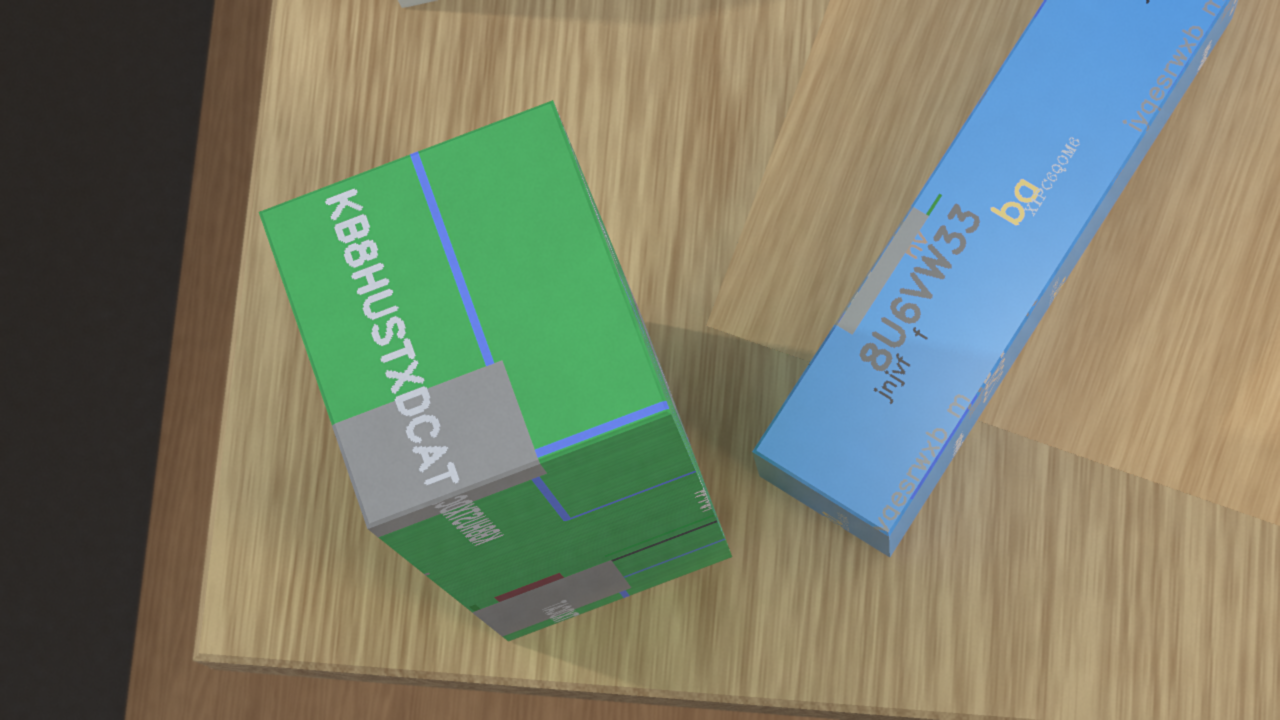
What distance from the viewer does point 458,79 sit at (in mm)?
783

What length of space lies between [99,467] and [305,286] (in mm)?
872

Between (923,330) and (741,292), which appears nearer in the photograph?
(923,330)

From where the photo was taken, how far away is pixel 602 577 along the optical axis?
703 mm

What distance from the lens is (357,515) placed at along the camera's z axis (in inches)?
29.87

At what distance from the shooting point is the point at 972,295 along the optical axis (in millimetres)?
715

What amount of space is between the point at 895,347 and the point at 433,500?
0.199 metres

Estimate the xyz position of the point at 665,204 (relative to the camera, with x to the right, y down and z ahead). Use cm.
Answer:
(0.7, -4.4, 76.9)

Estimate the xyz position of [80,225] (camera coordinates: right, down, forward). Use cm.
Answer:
(-27.6, -6.6, 135.0)

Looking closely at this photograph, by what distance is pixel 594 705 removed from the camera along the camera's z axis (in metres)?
1.458

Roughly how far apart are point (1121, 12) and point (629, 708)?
2.595 feet

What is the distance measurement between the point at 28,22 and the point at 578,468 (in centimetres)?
76.0

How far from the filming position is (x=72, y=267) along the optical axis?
4.402ft

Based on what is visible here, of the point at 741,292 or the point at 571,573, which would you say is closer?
the point at 571,573

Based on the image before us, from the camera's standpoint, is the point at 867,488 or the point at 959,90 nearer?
the point at 867,488

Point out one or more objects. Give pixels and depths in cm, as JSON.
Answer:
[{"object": "box", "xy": [495, 377], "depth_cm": 55.4}]

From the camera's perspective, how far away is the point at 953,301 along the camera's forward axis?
28.17 inches

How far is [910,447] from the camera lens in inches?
27.89
